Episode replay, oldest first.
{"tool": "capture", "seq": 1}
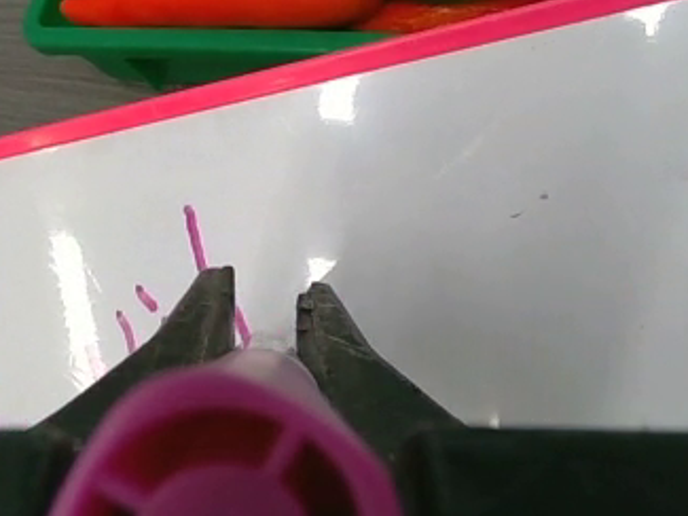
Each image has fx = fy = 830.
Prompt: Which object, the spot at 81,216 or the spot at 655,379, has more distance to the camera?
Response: The spot at 81,216

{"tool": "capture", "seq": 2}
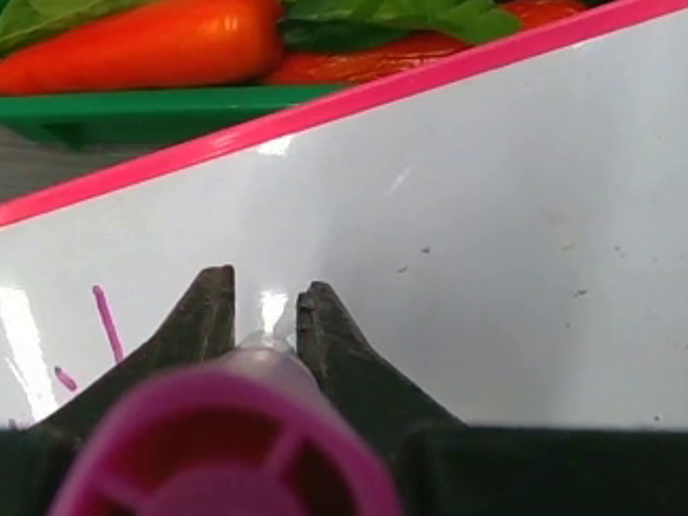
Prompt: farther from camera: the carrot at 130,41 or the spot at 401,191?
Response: The carrot at 130,41

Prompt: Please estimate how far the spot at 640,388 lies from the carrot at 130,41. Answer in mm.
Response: 263 mm

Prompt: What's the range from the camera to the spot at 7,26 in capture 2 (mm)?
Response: 414 mm

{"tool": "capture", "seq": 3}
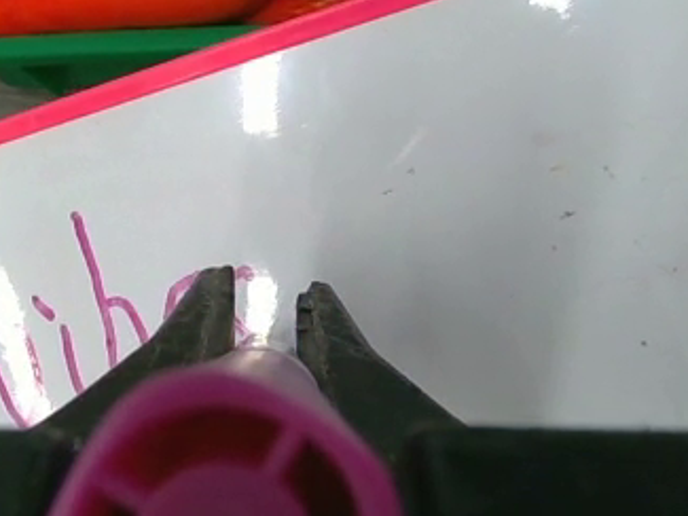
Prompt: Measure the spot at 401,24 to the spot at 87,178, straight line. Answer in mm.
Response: 82 mm

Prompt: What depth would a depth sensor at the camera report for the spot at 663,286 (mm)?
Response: 171 mm

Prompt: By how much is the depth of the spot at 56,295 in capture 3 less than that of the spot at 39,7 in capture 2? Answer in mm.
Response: 194 mm

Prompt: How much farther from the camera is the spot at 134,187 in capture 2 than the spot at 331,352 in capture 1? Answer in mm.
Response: 92 mm

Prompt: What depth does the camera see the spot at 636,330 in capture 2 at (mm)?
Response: 177 mm

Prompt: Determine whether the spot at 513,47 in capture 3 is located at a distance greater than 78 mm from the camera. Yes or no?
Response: Yes

